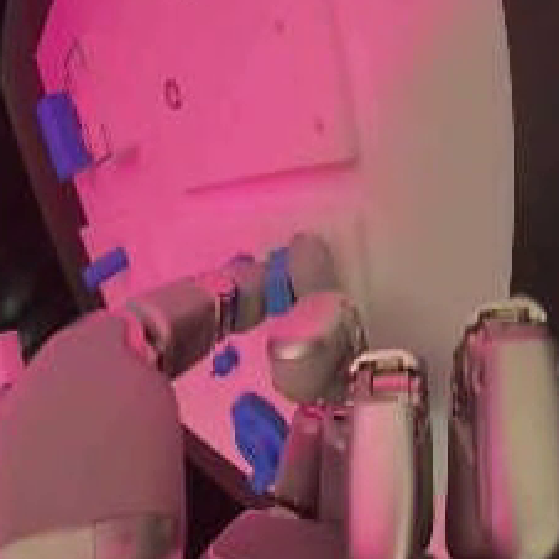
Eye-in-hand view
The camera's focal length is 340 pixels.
Prompt: What distance is there between pixel <473, 53> and the blue cylinder at pixel <63, 132> (centimetres)?
Response: 28.9 cm

Prompt: Is the blue cylinder at pixel <63, 132> less than 15 cm out from the lens?
Response: no

Prompt: Distance between pixel <486, 152> and pixel <273, 246> please
(in centimetres)
Response: 9.4 cm

Prompt: Where along the depth axis is pixel <441, 396>, counting from the camera (centimetres)?
Response: 12.5 cm

Prompt: camera to pixel <473, 53> longer than camera to pixel <342, 90>?
Response: no

Prompt: Answer this for the image: pixel <404, 256> closer to the camera than pixel <486, 152>?
Response: no

Prompt: What distance is pixel <273, 246> from the camera at (centimetres)?
Response: 15.2 cm

